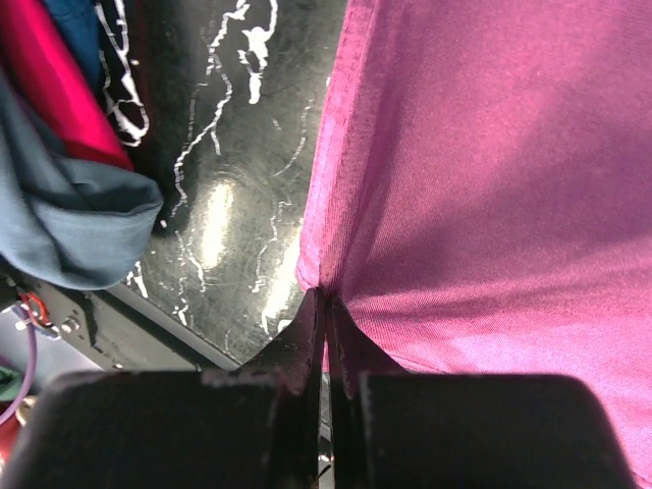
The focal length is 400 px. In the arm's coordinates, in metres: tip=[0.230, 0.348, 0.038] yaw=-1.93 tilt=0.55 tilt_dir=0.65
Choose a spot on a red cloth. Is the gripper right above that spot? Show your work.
Red cloth: at (39, 63)
Going straight down, the gripper lands at: (335, 287)
Gap right in the image: about -0.123 m
Gap up in the image: about 0.075 m
Image right, in the arm's axes = (cos(yaw), sin(yaw)) = (cos(-1.93), sin(-1.93)) = (-0.352, -0.936)
Image up, in the arm's axes = (-sin(yaw), cos(yaw)) = (0.936, -0.352)
Move = gap right * image right + gap up * image up = -0.123 * (-0.352, -0.936) + 0.075 * (0.936, -0.352) = (0.113, 0.089) m
Goal = tip + move = (0.230, 0.348) + (0.113, 0.089) = (0.343, 0.437) m
Distance to move = sqrt(0.113^2 + 0.089^2) = 0.144 m
Lined up (within 0.02 m)? 0.144 >= 0.02, so no
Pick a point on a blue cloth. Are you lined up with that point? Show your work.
Blue cloth: at (73, 15)
Going straight down, the gripper lands at: (335, 287)
Gap right in the image: about -0.113 m
Gap up in the image: about 0.090 m
Image right, in the arm's axes = (cos(yaw), sin(yaw)) = (cos(-1.93), sin(-1.93)) = (-0.352, -0.936)
Image up, in the arm's axes = (-sin(yaw), cos(yaw)) = (0.936, -0.352)
Move = gap right * image right + gap up * image up = -0.113 * (-0.352, -0.936) + 0.090 * (0.936, -0.352) = (0.124, 0.074) m
Goal = tip + move = (0.230, 0.348) + (0.124, 0.074) = (0.354, 0.422) m
Distance to move = sqrt(0.124^2 + 0.074^2) = 0.144 m
Lined up (within 0.02 m)? 0.144 >= 0.02, so no
